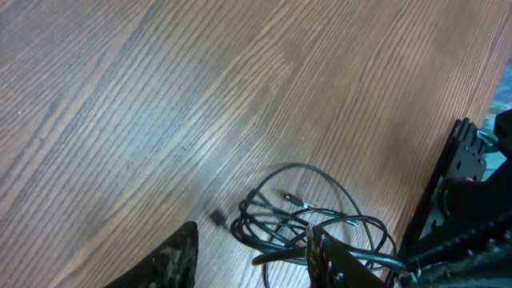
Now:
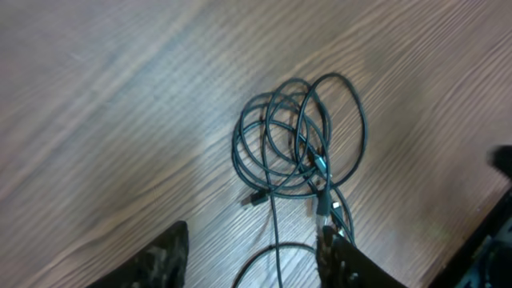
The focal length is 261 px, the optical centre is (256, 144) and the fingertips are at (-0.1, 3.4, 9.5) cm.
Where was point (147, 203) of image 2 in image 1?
[116, 225]
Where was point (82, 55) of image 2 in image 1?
[23, 109]
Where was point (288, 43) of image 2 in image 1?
[209, 56]
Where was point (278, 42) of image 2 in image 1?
[201, 55]
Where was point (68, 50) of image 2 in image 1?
[11, 109]
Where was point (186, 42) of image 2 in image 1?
[117, 76]
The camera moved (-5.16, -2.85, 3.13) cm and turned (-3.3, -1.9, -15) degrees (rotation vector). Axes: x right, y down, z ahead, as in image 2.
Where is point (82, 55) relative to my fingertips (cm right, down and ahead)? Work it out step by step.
In image 1: (23, 109)
Lens distortion: small
Corrected for the turn = (23, 109) rotated by (3.3, 1.9, 15) degrees = (53, 37)
Shift in x = 53 - 82 = -29 px
Pixels from centre = 53 - 256 = -203 px
Depth = (focal length × move right - pixels from centre × move ahead) / shift = (261 × (-5.16) - (-203) × 3.13) / (-29) = (-1346.76 - (-635.39)) / (-29) = -711.37 / (-29) = 24.5 cm
Right of the camera ≈ -16.6 cm
Down from the camera ≈ -8.4 cm
From the fingertips = (right, down, depth) - fingertips = (-16.6, -8.4, 24.5) - (-0.1, 3.4, 9.5) = (-16.5, -11.8, 15.0) cm
Between the fingers? no
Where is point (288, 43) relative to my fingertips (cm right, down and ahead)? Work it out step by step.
In image 1: (209, 56)
Lens distortion: small
Corrected for the turn = (209, 56) rotated by (3.3, 1.9, 15) degrees = (244, 31)
Shift in x = 244 - 288 = -44 px
Pixels from centre = 244 - 256 = -12 px
Depth = (focal length × move right - pixels from centre × move ahead) / shift = (261 × (-5.16) - (-12) × 3.13) / (-44) = (-1346.76 - (-37.56)) / (-44) = -1309.2 / (-44) = 29.8 cm
Right of the camera = (x - centre x) × depth / focal length = (288 - 256) × 29.8 / 261 = 3.7 cm
Down from the camera = (y - centre y) × depth / focal length = (43 - 144) × 29.8 / 261 = -11.5 cm
From the fingertips = (right, down, depth) - fingertips = (3.7, -11.5, 29.8) - (-0.1, 3.4, 9.5) = (3.8, -14.9, 20.3) cm
Between the fingers? no
